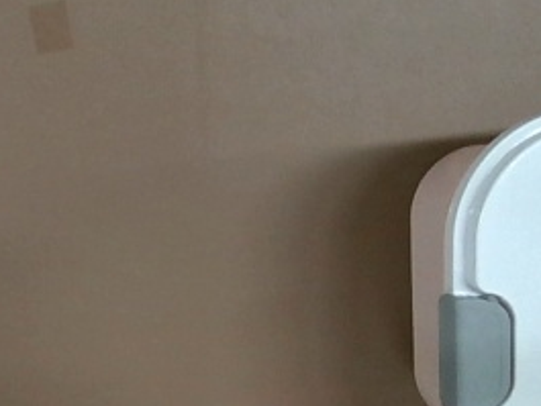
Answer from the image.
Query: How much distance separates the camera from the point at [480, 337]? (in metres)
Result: roughly 0.419 metres
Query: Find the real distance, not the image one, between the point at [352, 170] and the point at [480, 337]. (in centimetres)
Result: roughly 17.4 centimetres
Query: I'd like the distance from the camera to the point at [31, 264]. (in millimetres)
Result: roughly 524 millimetres
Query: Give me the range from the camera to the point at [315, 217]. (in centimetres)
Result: roughly 55.7 centimetres
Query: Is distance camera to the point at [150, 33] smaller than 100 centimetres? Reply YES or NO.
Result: YES
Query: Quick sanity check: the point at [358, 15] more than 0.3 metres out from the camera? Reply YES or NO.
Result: YES
